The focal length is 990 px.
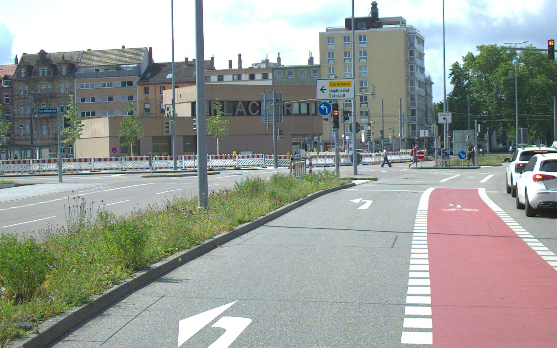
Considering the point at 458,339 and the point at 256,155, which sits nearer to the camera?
the point at 458,339

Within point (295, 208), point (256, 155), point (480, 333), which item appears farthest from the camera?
point (256, 155)

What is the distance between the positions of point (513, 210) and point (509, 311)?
1523 centimetres

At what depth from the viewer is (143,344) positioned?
7.88 m

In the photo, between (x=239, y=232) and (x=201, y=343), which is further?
(x=239, y=232)

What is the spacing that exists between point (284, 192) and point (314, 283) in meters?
14.5

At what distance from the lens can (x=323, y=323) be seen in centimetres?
886

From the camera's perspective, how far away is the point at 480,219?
2150 centimetres

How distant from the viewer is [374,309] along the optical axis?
966 centimetres

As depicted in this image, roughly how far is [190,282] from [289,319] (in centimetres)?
264

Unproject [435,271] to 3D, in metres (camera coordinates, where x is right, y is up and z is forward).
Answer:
(2.02, -1.28, 12.69)

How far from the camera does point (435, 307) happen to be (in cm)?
980

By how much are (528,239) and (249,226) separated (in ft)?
16.2

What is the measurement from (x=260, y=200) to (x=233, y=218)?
3.57 m

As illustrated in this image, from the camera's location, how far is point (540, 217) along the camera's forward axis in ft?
73.2

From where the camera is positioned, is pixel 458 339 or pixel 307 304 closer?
pixel 458 339

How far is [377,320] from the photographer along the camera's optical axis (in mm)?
9032

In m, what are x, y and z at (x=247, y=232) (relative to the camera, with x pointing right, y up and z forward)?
(-0.52, -1.09, 17.51)

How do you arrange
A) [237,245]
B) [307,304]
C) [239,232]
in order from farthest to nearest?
[239,232]
[237,245]
[307,304]

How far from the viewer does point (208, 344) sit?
311 inches

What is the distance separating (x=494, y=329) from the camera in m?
8.59

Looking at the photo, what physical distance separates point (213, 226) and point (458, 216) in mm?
8390

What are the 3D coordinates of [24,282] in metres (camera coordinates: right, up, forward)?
(-2.36, -1.04, 9.31)
